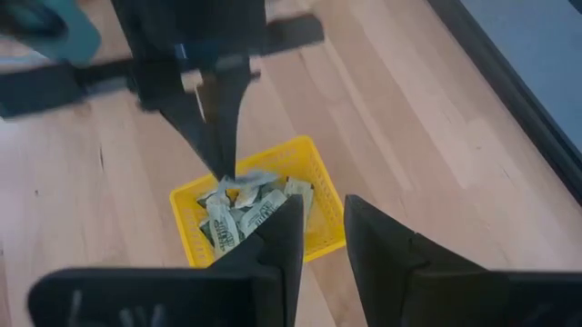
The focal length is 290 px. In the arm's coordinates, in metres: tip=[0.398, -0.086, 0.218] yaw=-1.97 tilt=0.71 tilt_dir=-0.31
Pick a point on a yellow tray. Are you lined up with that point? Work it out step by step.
Yellow tray: pixel (292, 159)
Where the gripper would land if it went straight down: (317, 246)
Gap right in the picture ≈ -0.024 m
Gap up in the picture ≈ 0.093 m
Picture right, in the arm's axes = (cos(yaw), sin(yaw)) = (cos(-1.97), sin(-1.97)) = (-0.389, -0.921)
Picture up, in the arm's axes = (-sin(yaw), cos(yaw)) = (0.921, -0.389)
Move = gap right * picture right + gap up * picture up = -0.024 * (-0.389, -0.921) + 0.093 * (0.921, -0.389) = (0.095, -0.014) m
Target = tip + move = (0.398, -0.086) + (0.095, -0.014) = (0.493, -0.100) m
Length of the move = sqrt(0.095^2 + (-0.014)^2) = 0.096 m
Lined up (within 0.02 m)? 0.096 >= 0.02, so no
